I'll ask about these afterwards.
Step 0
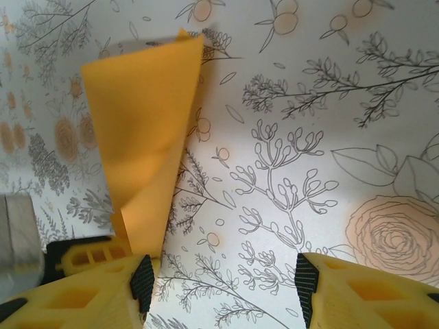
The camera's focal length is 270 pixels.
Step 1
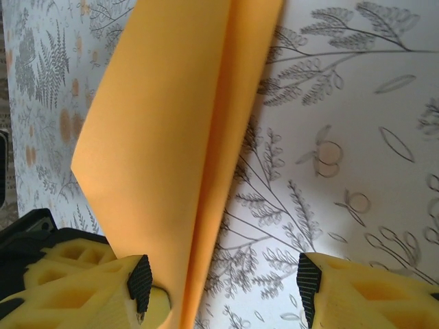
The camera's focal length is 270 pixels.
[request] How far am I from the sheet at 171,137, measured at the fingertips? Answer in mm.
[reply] 50 millimeters away.
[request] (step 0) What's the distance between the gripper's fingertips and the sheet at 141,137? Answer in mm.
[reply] Around 105 millimeters to the sheet at 141,137.
